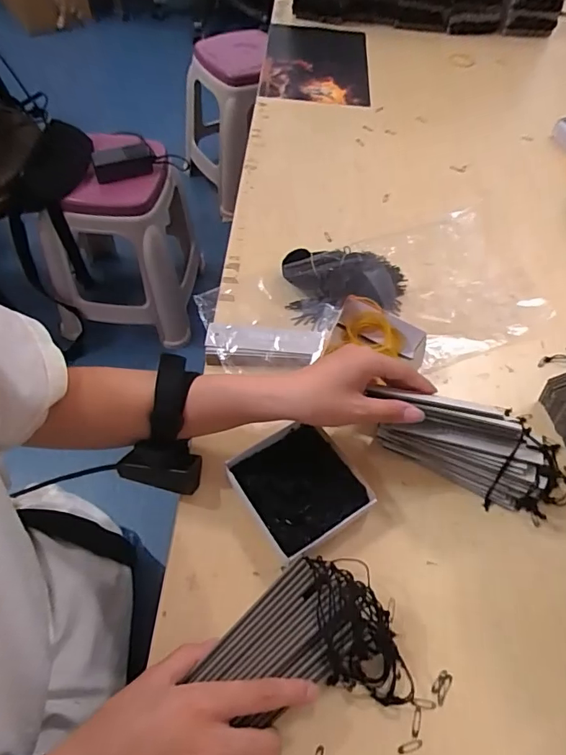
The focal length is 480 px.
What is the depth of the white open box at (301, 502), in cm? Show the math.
Opposite edges: (266, 438), (332, 535)
Real span ~ 10.9 cm
Span in the image = sqrt((332 - 266)**2 + (535 - 438)**2) = 117 px
Depth = focal length * real span / span in the image = 480 * 10.9 / 117 = 44.7 cm
